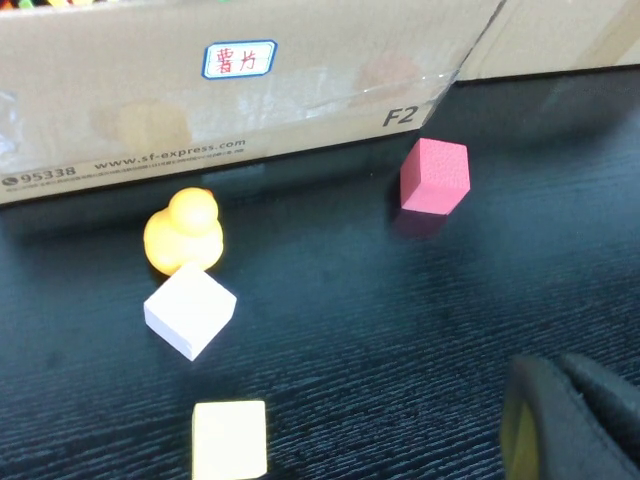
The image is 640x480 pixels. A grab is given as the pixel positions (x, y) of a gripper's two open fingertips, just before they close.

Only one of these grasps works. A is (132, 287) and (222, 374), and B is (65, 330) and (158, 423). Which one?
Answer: A

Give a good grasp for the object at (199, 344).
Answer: [[152, 286], [227, 350]]

